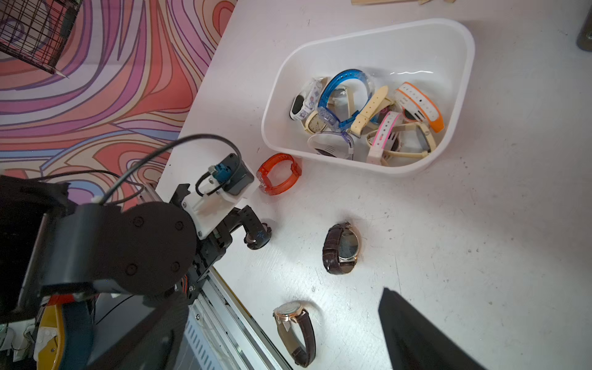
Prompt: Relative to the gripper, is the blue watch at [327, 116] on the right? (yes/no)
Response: yes

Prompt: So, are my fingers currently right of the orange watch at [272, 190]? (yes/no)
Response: yes

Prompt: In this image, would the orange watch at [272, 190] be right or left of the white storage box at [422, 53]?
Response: left

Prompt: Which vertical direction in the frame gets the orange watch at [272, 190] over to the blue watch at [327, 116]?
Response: up

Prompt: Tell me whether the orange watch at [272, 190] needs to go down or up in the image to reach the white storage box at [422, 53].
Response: up

